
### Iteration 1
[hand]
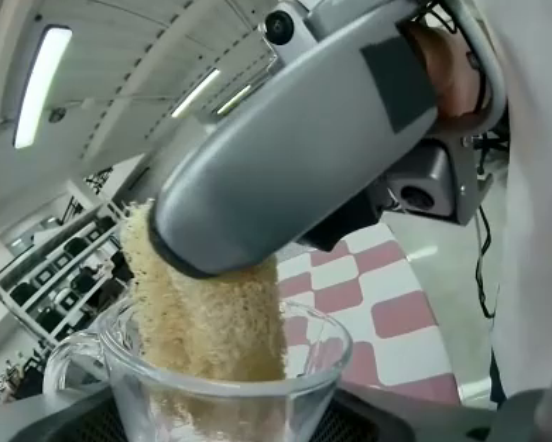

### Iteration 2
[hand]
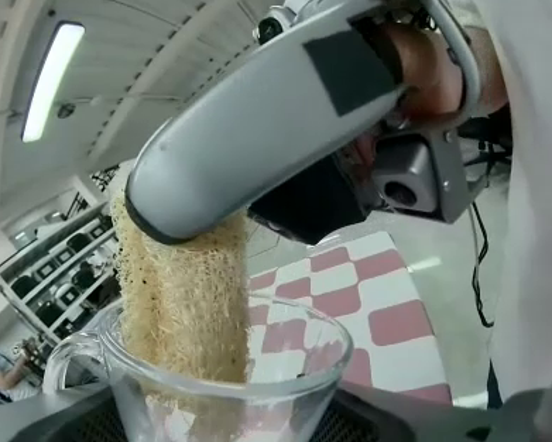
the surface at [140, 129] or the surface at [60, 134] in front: the surface at [60, 134]
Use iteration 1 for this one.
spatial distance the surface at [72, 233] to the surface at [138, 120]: 243 cm
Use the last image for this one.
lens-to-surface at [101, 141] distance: 279 cm
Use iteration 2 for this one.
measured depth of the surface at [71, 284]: 162 cm
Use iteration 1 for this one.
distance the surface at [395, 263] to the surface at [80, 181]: 411 cm
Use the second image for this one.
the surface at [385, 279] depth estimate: 35 cm
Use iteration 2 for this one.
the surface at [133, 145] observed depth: 388 cm
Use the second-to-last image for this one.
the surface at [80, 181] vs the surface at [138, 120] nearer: the surface at [80, 181]
